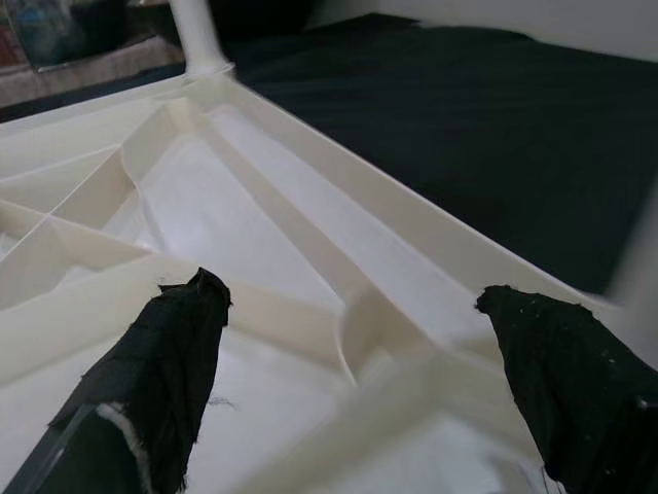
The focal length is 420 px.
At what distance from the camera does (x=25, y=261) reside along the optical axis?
198 millimetres

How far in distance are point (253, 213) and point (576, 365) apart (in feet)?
0.660

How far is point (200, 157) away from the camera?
31.3 centimetres

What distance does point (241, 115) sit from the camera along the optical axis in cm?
37.7

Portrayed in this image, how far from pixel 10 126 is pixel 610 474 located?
16.35 inches

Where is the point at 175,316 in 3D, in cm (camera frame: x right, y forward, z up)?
(-2.9, 7.6, -1.3)

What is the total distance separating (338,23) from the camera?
2.578 ft

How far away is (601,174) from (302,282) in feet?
0.635

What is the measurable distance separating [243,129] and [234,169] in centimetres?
7.9

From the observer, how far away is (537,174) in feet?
0.846

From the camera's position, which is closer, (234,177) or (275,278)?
(275,278)

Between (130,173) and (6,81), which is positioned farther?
(6,81)

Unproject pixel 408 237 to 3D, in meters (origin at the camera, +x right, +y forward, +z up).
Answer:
(0.036, 0.203, 0.004)

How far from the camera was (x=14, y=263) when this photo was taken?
19.3 cm

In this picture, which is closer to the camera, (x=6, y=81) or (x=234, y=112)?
(x=234, y=112)

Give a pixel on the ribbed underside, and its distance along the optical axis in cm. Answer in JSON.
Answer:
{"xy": [257, 216], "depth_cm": 24.3}

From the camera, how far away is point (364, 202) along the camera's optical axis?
0.233m

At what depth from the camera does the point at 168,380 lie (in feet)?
0.223
